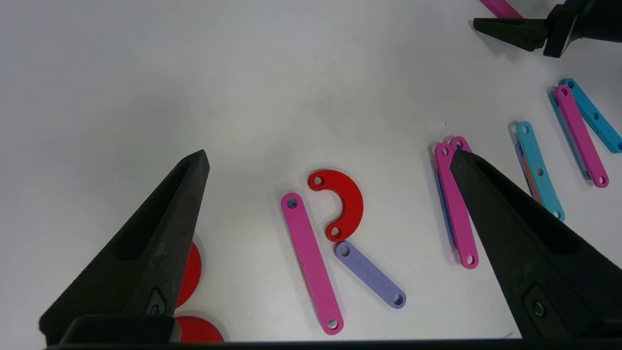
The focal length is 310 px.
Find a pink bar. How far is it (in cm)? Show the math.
Location: (569, 107)
Opposite edges: (559, 85), (603, 187)
Size in the image = sqrt((603 - 559)^2 + (187 - 85)^2) = 111 px
True size: about 13.1 cm
Distance from the camera = focal length * true size / size in the image = 310 * 13.1 / 111 = 36.6 cm
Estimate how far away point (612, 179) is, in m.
0.382
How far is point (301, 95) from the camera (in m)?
0.309
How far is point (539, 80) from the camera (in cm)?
37.8
